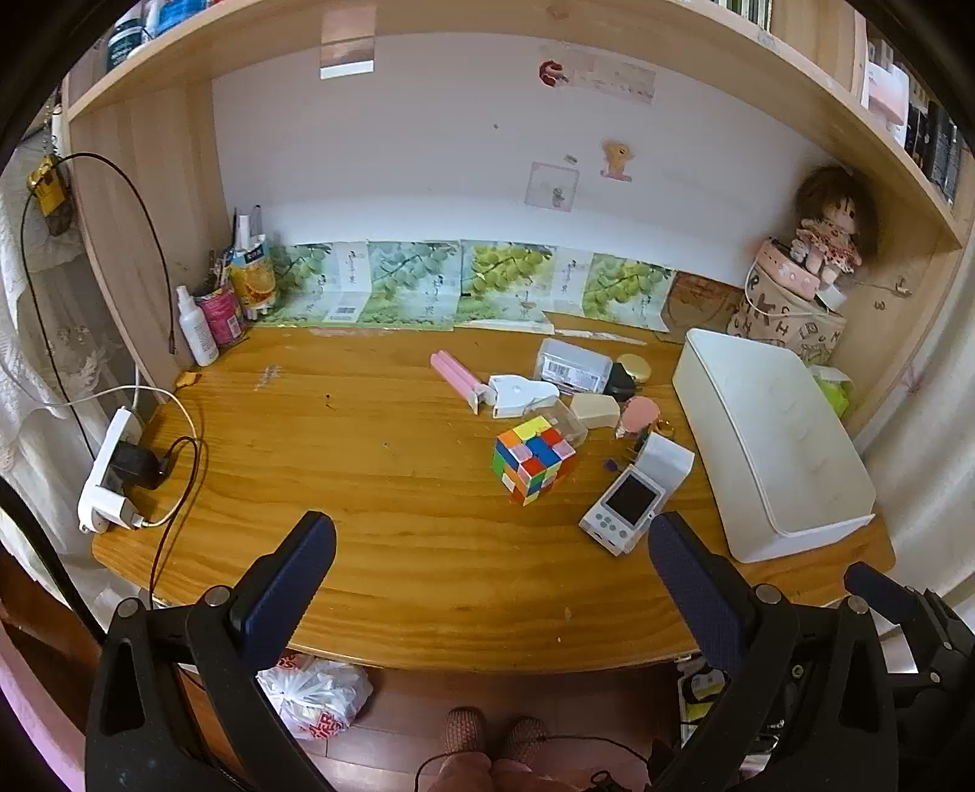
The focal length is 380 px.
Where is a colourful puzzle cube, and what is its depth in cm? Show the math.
Location: (533, 455)
Opposite edges: (501, 480), (559, 432)
Apparent size = sqrt((559 - 501)^2 + (480 - 432)^2) = 75 px
True size ≈ 7.2 cm
Depth = focal length * true size / apparent size = 380 * 7.2 / 75 = 36.5 cm
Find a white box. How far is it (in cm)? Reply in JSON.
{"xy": [790, 482], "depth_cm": 38.6}
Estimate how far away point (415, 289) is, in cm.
60.1
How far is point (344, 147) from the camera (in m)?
0.421
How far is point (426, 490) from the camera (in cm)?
35.8
